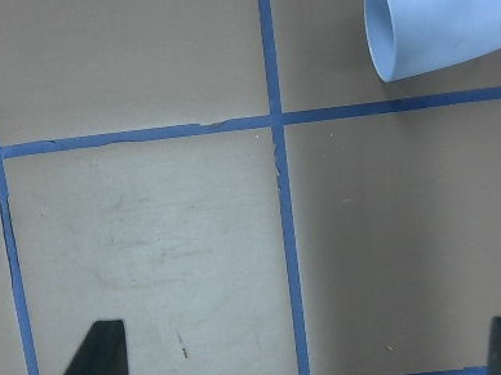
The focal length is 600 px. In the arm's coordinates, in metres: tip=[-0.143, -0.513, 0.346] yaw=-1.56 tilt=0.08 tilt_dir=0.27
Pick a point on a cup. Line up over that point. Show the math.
Cup: at (431, 17)
Going straight down, the gripper lands at: (296, 177)
Error right in the image ≈ 0.092 m
Error up in the image ≈ 0.117 m
Image right, in the arm's axes = (cos(yaw), sin(yaw)) = (cos(-1.56), sin(-1.56)) = (0.011, -1.000)
Image up, in the arm's axes = (-sin(yaw), cos(yaw)) = (1.000, 0.011)
Move = error right * image right + error up * image up = 0.092 * (0.011, -1.000) + 0.117 * (1.000, 0.011) = (0.118, -0.091) m
Target = tip + move = (-0.143, -0.513) + (0.118, -0.091) = (-0.025, -0.604) m
Length of the move = sqrt(0.118^2 + (-0.091)^2) = 0.149 m
Lined up before the move (within 0.02 m)? 0.149 >= 0.02, so no
